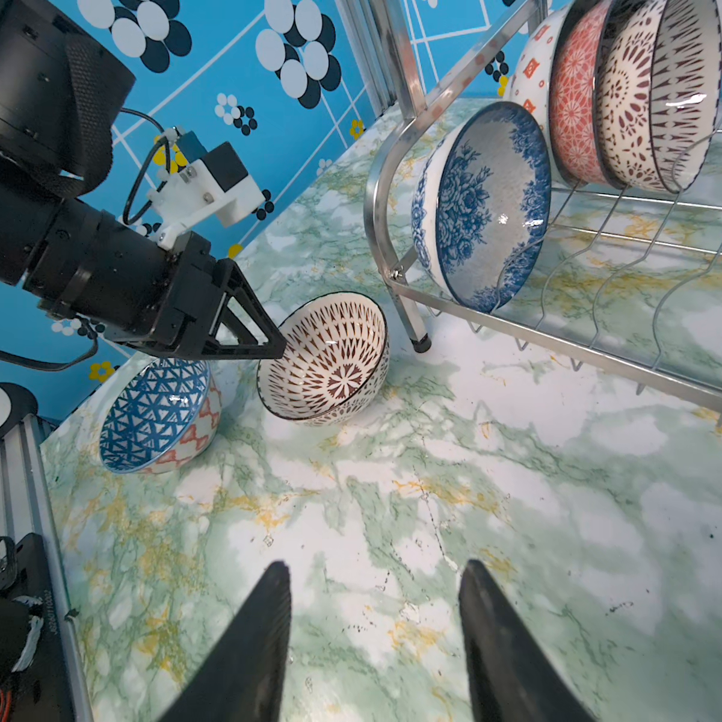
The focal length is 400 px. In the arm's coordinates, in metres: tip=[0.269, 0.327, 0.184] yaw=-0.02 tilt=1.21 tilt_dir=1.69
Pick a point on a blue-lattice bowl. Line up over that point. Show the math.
Blue-lattice bowl: pixel (162, 419)
Where the gripper would land: (477, 667)
Gap right in the image: about -0.280 m
Gap up in the image: about 0.196 m
Image right, in the arm's axes = (cos(yaw), sin(yaw)) = (cos(-0.02), sin(-0.02)) = (1.000, -0.020)
Image up, in the arm's axes = (-sin(yaw), cos(yaw)) = (0.020, 1.000)
Move = gap right * image right + gap up * image up = -0.280 * (1.000, -0.020) + 0.196 * (0.020, 1.000) = (-0.276, 0.202) m
Target = tip + move = (0.269, 0.327) + (-0.276, 0.202) = (-0.007, 0.529) m
Distance to move = sqrt((-0.276)^2 + 0.202^2) = 0.342 m
Lined up before moving (within 0.02 m)? 0.342 >= 0.02, so no
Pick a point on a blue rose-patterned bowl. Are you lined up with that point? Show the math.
Blue rose-patterned bowl: pixel (479, 214)
Where the gripper would land: (477, 667)
Gap right in the image: about 0.058 m
Gap up in the image: about 0.252 m
Image right, in the arm's axes = (cos(yaw), sin(yaw)) = (cos(-0.02), sin(-0.02)) = (1.000, -0.020)
Image up, in the arm's axes = (-sin(yaw), cos(yaw)) = (0.020, 1.000)
Move = gap right * image right + gap up * image up = 0.058 * (1.000, -0.020) + 0.252 * (0.020, 1.000) = (0.063, 0.251) m
Target = tip + move = (0.269, 0.327) + (0.063, 0.251) = (0.332, 0.578) m
Distance to move = sqrt(0.063^2 + 0.251^2) = 0.259 m
Lined up (within 0.02 m)? 0.259 >= 0.02, so no
